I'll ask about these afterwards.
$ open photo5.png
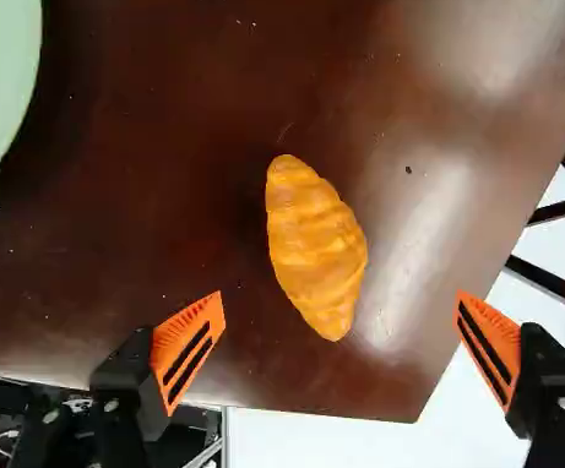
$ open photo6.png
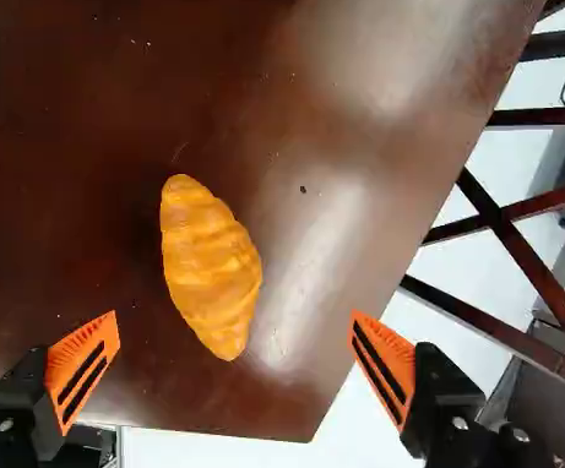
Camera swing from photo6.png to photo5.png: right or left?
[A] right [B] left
[B] left
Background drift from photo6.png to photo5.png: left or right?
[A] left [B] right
[B] right
